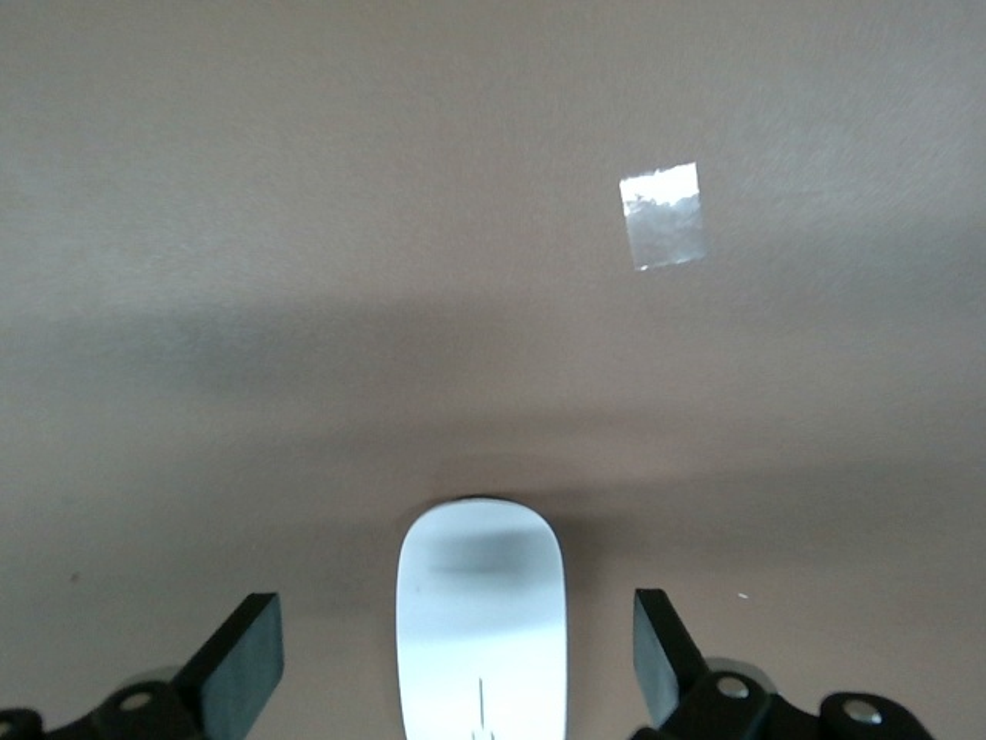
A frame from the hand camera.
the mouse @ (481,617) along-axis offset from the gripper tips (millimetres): 39
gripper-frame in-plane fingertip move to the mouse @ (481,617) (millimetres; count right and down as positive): (5, 24)
